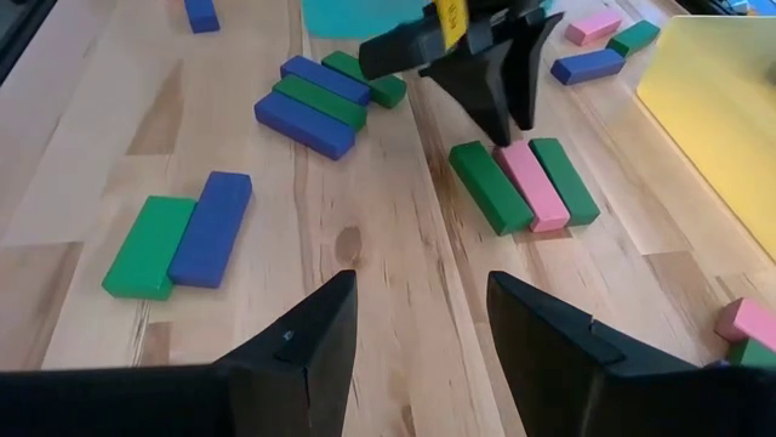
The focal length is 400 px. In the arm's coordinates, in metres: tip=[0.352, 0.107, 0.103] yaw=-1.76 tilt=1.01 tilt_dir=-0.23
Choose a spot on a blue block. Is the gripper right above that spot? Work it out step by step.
Blue block: pixel (198, 266)
Where the gripper would land: (399, 390)
Error right in the picture ≈ -0.111 m
Error up in the picture ≈ 0.056 m
Picture right, in the arm's axes = (cos(yaw), sin(yaw)) = (cos(-1.76), sin(-1.76)) = (-0.188, -0.982)
Picture up, in the arm's axes = (-sin(yaw), cos(yaw)) = (0.982, -0.188)
Move = error right * picture right + error up * picture up = -0.111 * (-0.188, -0.982) + 0.056 * (0.982, -0.188) = (0.076, 0.098) m
Goal = tip + move = (0.352, 0.107) + (0.076, 0.098) = (0.428, 0.205) m
Length of the move = sqrt(0.076^2 + 0.098^2) = 0.124 m
Lined up (within 0.02 m)? 0.124 >= 0.02, so no
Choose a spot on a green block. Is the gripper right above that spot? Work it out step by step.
Green block: pixel (136, 279)
Where the gripper would land: (399, 390)
Error right in the picture ≈ -0.139 m
Error up in the picture ≈ 0.047 m
Picture right, in the arm's axes = (cos(yaw), sin(yaw)) = (cos(-1.76), sin(-1.76)) = (-0.188, -0.982)
Picture up, in the arm's axes = (-sin(yaw), cos(yaw)) = (0.982, -0.188)
Move = error right * picture right + error up * picture up = -0.139 * (-0.188, -0.982) + 0.047 * (0.982, -0.188) = (0.072, 0.128) m
Goal = tip + move = (0.352, 0.107) + (0.072, 0.128) = (0.424, 0.235) m
Length of the move = sqrt(0.072^2 + 0.128^2) = 0.147 m
Lined up (within 0.02 m)? 0.147 >= 0.02, so no
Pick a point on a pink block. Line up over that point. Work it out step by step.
Pink block: pixel (515, 158)
Where the gripper would land: (399, 390)
Error right in the picture ≈ 0.085 m
Error up in the picture ≈ 0.160 m
Picture right, in the arm's axes = (cos(yaw), sin(yaw)) = (cos(-1.76), sin(-1.76)) = (-0.188, -0.982)
Picture up, in the arm's axes = (-sin(yaw), cos(yaw)) = (0.982, -0.188)
Move = error right * picture right + error up * picture up = 0.085 * (-0.188, -0.982) + 0.160 * (0.982, -0.188) = (0.141, -0.114) m
Goal = tip + move = (0.352, 0.107) + (0.141, -0.114) = (0.493, -0.007) m
Length of the move = sqrt(0.141^2 + (-0.114)^2) = 0.181 m
Lined up already (within 0.02 m)? 0.181 >= 0.02, so no
